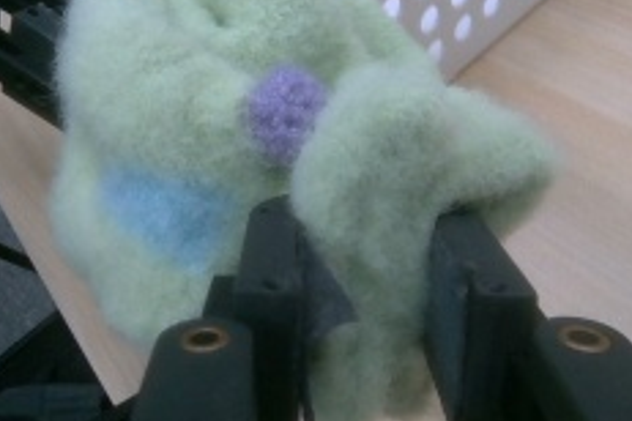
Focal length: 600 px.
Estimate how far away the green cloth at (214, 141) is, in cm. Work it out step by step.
True size ≈ 6.9 cm
Endpoints: (57, 54), (425, 259)
Apparent size = √((425 − 57)² + (259 − 54)²) = 421 px
Distance = focal length × true size / apparent size = 600 × 6.9 / 421 = 9.8 cm
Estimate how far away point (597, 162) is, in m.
0.196
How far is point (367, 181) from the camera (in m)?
0.085
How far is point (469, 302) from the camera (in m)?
0.071
